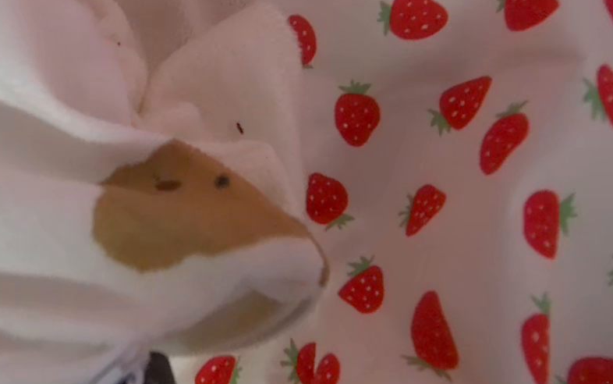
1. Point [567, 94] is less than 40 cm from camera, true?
yes
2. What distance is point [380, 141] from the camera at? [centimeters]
about 19.9 cm
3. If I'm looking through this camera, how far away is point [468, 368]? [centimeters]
about 15.6 cm
